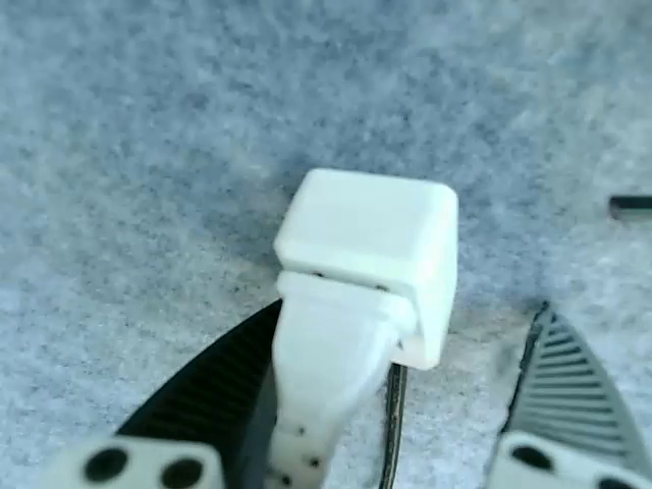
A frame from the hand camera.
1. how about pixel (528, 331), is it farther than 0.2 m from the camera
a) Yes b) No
b) No
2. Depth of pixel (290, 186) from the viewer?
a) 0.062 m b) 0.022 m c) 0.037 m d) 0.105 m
d) 0.105 m
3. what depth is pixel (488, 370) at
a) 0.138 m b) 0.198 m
a) 0.138 m
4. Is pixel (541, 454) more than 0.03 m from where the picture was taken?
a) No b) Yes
b) Yes
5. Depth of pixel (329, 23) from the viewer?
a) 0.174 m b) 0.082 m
b) 0.082 m
